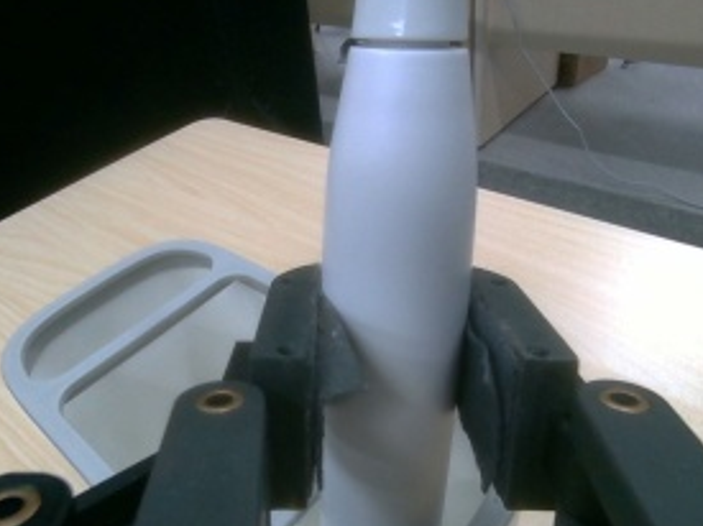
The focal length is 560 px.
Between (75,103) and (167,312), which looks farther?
(75,103)

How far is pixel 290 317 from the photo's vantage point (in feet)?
0.271

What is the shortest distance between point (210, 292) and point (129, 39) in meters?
0.954

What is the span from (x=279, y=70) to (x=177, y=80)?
26.3cm

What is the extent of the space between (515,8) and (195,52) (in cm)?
75.4

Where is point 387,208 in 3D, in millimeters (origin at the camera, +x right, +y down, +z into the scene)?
(5, -8, 82)

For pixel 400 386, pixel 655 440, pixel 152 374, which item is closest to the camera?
pixel 655 440

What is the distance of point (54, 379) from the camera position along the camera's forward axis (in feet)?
0.497

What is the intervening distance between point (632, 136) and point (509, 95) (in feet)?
1.142

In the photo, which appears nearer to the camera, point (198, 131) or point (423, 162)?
point (423, 162)

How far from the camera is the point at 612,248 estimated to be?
340 millimetres

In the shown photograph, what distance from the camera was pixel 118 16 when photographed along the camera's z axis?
0.947 m

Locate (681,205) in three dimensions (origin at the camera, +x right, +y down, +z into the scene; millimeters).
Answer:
(749, -130, 1280)

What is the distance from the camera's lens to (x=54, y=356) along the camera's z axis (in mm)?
169

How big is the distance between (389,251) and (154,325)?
4.33 inches

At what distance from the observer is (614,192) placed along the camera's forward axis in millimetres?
1347

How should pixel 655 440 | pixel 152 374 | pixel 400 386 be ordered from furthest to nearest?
pixel 152 374
pixel 400 386
pixel 655 440

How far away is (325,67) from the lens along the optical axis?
6.986 ft

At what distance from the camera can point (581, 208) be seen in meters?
1.316

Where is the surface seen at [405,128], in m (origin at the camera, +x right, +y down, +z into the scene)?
(0.008, -0.019, 0.080)

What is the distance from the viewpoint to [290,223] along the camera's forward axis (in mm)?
401

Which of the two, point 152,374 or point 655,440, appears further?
point 152,374

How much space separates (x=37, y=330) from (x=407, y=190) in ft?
0.464
